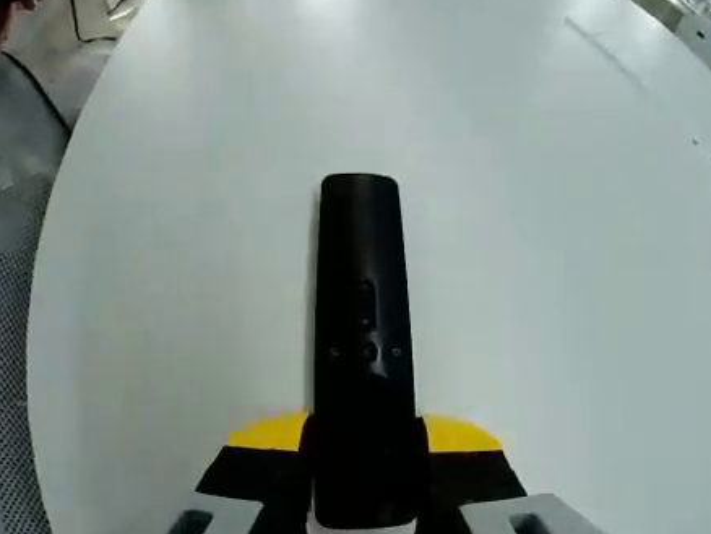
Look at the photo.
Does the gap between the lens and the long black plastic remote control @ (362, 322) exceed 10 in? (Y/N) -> N
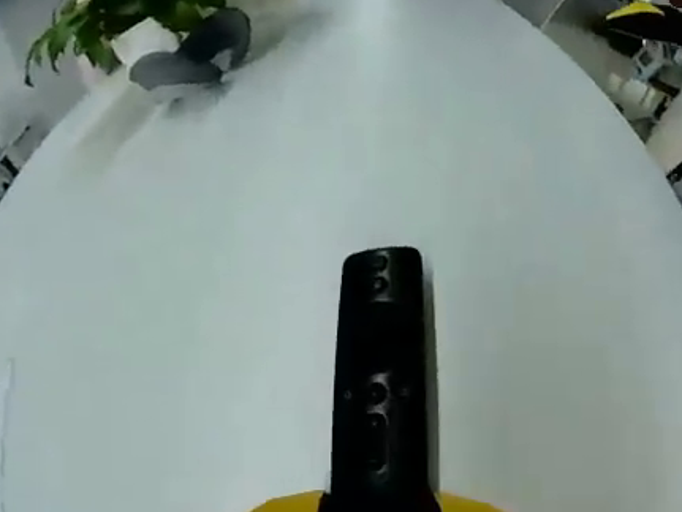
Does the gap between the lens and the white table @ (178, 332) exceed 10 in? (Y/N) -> N
